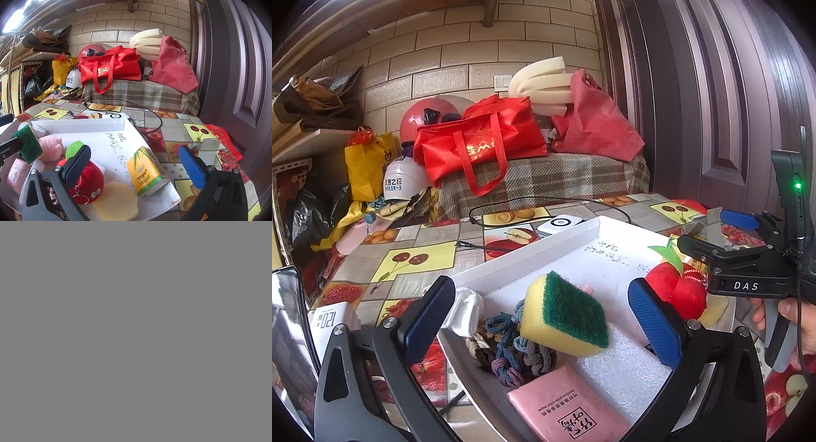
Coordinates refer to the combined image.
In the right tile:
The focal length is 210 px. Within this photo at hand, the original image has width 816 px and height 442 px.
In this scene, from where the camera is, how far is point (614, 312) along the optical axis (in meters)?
0.199

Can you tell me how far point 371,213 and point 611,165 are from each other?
82.0 cm

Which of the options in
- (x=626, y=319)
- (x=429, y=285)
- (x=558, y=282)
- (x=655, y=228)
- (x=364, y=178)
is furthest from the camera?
(x=364, y=178)

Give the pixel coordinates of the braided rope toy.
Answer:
(506, 353)

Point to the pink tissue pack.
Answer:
(564,404)

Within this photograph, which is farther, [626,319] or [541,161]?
[541,161]

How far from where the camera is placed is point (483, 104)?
57.8 cm

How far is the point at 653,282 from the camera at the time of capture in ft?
0.515

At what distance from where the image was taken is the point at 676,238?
0.786 ft

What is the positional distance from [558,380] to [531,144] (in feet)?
2.004

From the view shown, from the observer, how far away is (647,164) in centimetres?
73.1

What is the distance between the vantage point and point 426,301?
0.256 ft

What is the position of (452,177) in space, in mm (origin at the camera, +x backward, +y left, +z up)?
(-571, 263, 137)

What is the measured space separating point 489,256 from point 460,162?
13.03 inches

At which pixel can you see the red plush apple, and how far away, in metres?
(676,292), 0.135 metres

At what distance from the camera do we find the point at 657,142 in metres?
0.667

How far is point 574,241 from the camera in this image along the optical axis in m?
0.319

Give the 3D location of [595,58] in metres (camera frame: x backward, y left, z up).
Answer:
(-0.803, -0.281, 0.846)

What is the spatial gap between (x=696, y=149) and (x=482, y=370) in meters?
0.927

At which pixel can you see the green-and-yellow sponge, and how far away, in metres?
(566, 318), 0.110 metres

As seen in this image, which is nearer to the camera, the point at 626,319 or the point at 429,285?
the point at 626,319

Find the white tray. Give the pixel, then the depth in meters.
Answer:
(530, 249), 0.265 meters
